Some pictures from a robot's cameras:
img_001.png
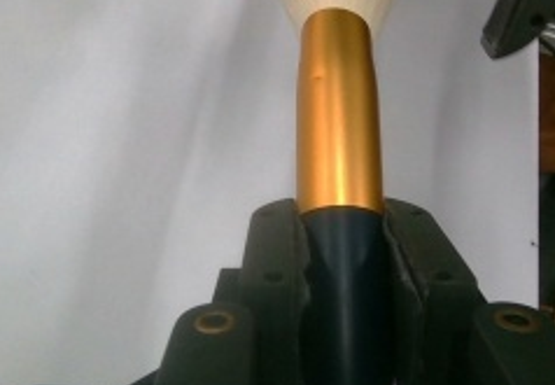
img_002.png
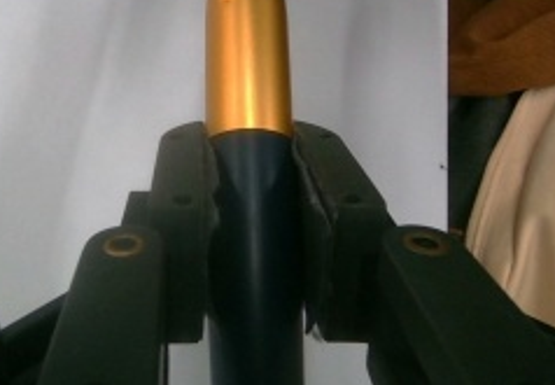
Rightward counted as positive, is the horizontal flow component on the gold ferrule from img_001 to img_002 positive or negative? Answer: Negative
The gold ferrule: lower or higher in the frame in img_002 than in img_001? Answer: Higher
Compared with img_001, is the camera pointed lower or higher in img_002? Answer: Lower
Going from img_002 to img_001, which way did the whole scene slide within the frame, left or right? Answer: Right
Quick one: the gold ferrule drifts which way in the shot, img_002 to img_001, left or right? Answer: Right
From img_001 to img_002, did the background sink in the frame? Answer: No
